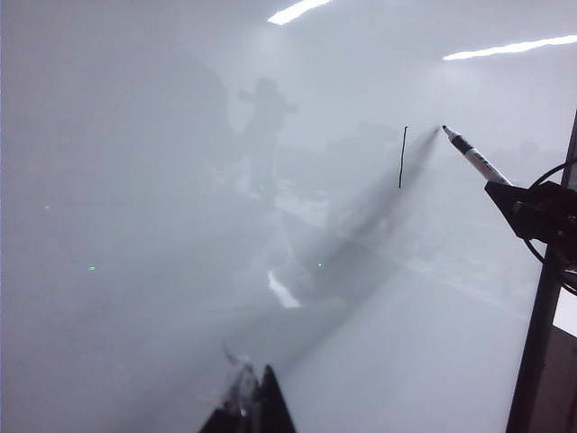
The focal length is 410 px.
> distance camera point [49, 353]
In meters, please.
0.341
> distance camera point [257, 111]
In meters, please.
0.400
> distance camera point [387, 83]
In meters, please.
0.481
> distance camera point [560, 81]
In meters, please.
0.649
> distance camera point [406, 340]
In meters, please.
0.554
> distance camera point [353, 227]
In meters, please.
0.486
